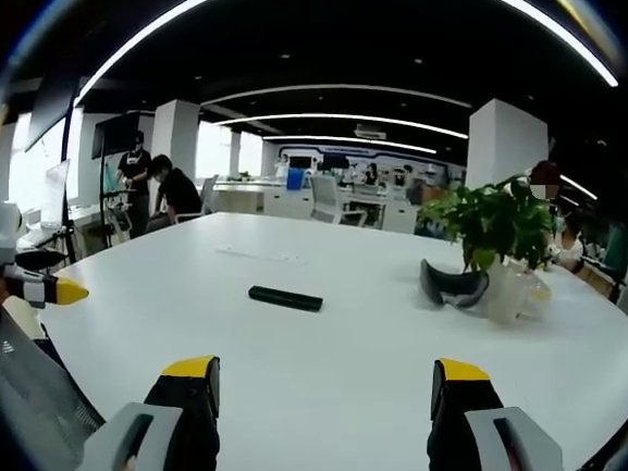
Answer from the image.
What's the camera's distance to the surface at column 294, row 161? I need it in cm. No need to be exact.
Depth: 482 centimetres.

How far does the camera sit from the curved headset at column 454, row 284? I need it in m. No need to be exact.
Roughly 0.46 metres from the viewpoint.

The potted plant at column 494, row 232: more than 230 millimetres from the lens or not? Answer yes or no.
Yes

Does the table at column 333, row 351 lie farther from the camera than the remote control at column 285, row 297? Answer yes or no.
No

